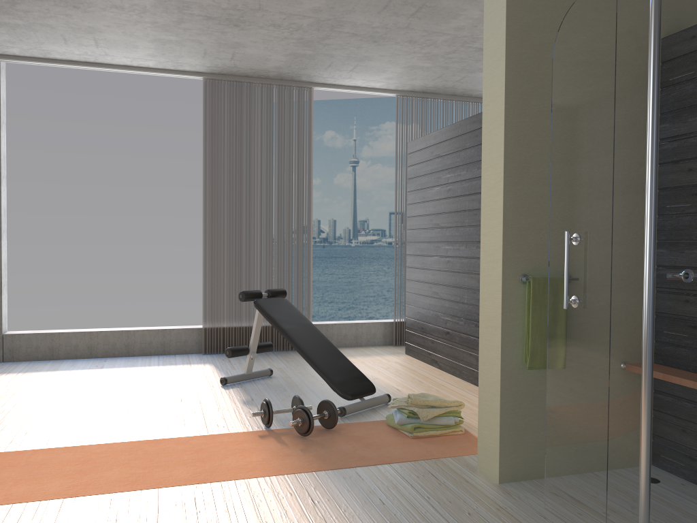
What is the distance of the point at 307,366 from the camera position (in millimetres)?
5496

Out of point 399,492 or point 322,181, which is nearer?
point 399,492

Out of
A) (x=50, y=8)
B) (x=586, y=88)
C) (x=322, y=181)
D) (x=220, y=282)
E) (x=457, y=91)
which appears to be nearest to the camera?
(x=586, y=88)

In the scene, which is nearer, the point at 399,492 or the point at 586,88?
the point at 586,88

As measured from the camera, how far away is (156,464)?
3.01 metres

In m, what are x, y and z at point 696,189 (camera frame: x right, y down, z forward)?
(1.17, -0.24, 2.02)

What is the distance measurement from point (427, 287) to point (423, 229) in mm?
553

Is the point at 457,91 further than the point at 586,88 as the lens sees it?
Yes

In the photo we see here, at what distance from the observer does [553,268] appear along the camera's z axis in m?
2.46

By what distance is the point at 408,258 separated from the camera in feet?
19.9

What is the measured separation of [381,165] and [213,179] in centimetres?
3020

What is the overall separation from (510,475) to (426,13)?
317 centimetres

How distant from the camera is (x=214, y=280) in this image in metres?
6.01

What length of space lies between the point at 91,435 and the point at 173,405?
0.71 metres

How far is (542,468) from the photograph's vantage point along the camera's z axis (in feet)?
9.42

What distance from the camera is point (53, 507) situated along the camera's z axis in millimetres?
2516

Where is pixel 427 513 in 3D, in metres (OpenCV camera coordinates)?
(0.33, 1.04, 2.50)

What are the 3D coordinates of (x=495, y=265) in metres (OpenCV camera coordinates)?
(0.69, 0.02, 2.83)

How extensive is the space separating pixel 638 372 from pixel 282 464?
1767 millimetres

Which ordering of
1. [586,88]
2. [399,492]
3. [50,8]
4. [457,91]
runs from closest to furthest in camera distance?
[586,88]
[399,492]
[50,8]
[457,91]

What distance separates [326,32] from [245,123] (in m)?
1.63

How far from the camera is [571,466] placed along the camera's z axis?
235 centimetres

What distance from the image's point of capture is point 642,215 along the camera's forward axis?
2.00m
